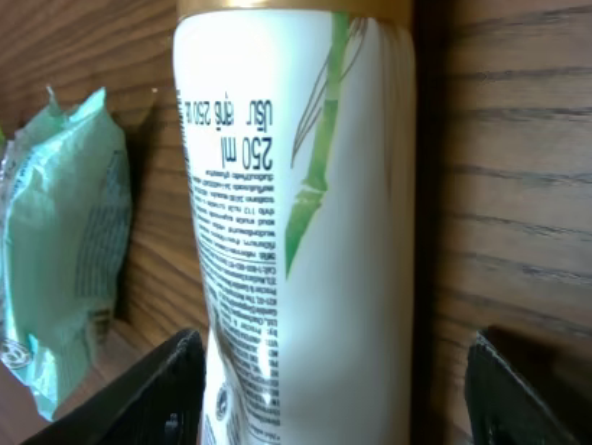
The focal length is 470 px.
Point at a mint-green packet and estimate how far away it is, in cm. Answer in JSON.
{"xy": [64, 201], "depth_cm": 16.8}
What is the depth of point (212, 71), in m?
0.078
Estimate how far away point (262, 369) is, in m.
0.086
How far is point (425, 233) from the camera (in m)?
0.107
